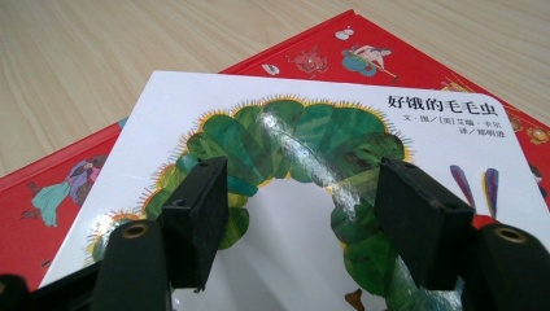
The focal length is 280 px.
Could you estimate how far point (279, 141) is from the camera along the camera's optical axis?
125mm

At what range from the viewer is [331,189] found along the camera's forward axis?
0.112m

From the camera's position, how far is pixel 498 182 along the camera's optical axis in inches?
4.46

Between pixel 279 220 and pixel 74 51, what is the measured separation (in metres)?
0.211

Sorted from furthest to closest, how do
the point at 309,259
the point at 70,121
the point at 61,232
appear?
1. the point at 70,121
2. the point at 61,232
3. the point at 309,259

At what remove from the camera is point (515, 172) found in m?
0.115

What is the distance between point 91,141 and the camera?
0.486 feet

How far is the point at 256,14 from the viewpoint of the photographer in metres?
0.225

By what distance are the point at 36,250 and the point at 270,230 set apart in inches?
3.91

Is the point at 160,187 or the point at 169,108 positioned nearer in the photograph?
the point at 160,187

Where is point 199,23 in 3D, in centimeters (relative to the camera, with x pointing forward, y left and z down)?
(22.2, 6.0, -10.4)

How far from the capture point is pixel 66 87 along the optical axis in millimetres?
187

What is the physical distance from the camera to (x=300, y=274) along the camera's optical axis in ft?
0.312

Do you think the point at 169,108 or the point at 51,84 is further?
the point at 51,84

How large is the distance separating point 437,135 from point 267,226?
3.41 inches

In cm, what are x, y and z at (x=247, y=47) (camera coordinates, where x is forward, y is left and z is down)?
(20.3, 2.0, -7.8)

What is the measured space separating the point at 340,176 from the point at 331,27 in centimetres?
12.6

